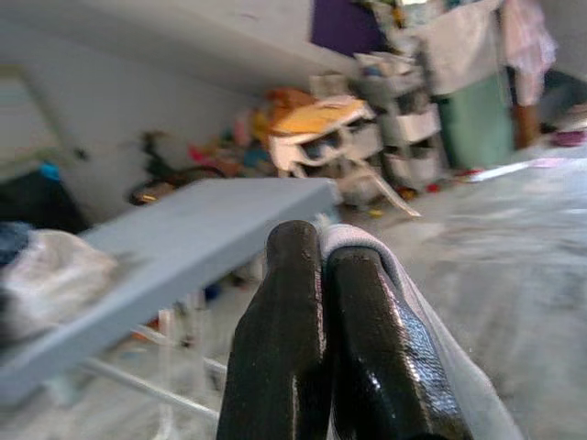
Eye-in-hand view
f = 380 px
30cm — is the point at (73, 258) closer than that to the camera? no
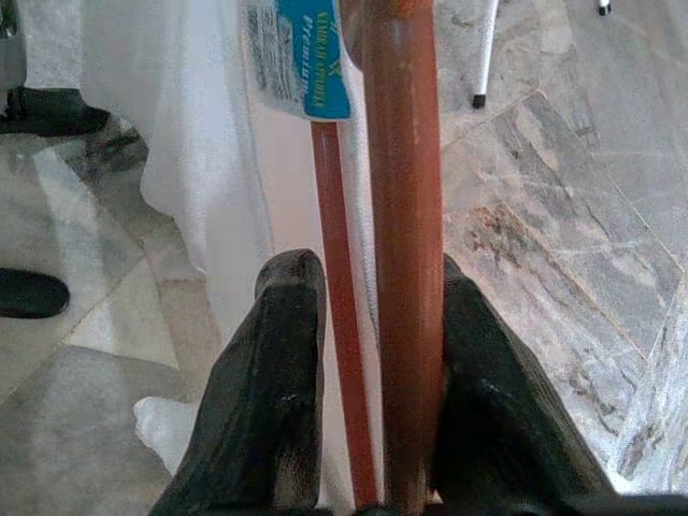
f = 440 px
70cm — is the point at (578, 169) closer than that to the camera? no
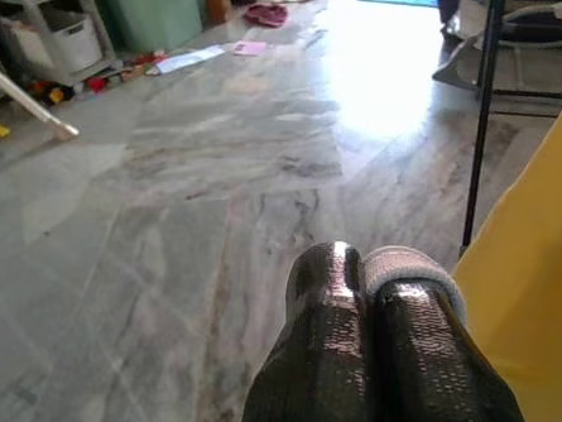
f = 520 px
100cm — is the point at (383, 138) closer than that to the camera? no
